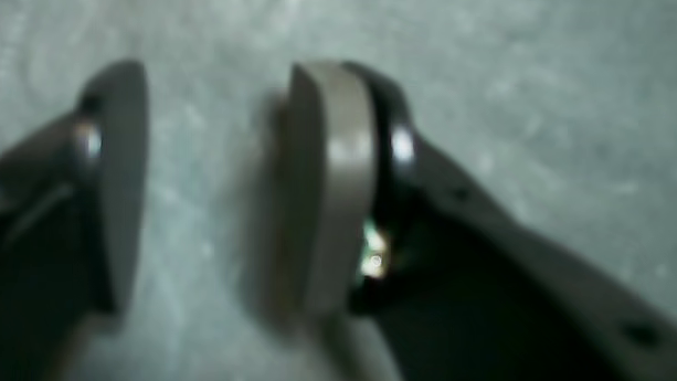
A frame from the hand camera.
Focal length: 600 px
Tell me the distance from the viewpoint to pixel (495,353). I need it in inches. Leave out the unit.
3.0
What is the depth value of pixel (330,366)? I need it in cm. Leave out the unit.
12.5
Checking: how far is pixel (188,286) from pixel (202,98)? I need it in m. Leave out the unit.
0.040
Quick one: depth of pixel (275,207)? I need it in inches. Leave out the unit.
4.9
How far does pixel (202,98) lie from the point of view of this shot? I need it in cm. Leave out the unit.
12.6
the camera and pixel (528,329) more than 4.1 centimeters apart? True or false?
True.
